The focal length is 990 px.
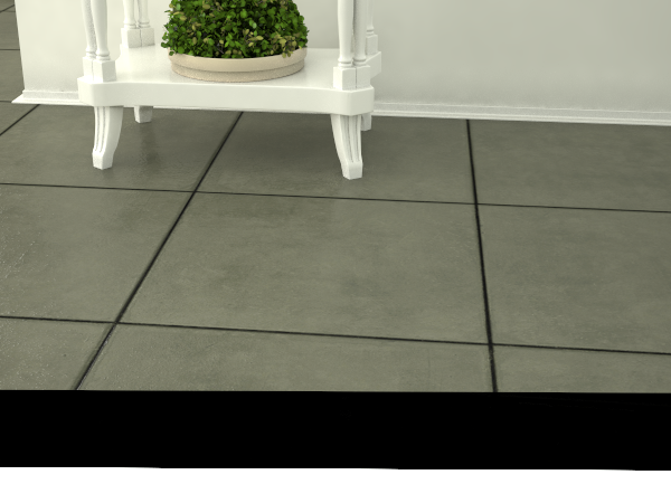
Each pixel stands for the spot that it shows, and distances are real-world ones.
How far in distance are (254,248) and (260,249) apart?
1cm

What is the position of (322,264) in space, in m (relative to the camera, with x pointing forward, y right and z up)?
(1.85, -0.02, -0.02)

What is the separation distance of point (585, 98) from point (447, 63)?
382 mm

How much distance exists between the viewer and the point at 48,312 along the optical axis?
1.68 meters

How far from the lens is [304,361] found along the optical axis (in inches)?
60.9

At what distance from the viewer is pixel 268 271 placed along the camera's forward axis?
183 cm

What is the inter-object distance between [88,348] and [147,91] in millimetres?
824

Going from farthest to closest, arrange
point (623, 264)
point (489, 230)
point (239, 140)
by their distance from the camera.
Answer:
point (239, 140) > point (489, 230) > point (623, 264)

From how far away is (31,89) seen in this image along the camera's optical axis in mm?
2778

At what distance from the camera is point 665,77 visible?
8.53 ft

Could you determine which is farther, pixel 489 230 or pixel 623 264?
pixel 489 230

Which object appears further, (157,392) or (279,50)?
(279,50)

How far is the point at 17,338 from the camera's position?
1.60 metres

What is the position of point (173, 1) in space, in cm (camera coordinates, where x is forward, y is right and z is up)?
(227, -38, 58)

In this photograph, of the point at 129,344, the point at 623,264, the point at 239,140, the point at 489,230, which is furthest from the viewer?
the point at 239,140

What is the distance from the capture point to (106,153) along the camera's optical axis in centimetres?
229

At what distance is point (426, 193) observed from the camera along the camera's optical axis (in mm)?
2176

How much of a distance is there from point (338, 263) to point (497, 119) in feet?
3.23

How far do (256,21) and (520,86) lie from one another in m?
0.79

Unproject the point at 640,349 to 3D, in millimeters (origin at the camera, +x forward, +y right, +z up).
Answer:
(1590, 485, -155)

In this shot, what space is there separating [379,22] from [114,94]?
2.53 feet

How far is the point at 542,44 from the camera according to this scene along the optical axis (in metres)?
2.59

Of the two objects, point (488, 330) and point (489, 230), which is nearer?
point (488, 330)
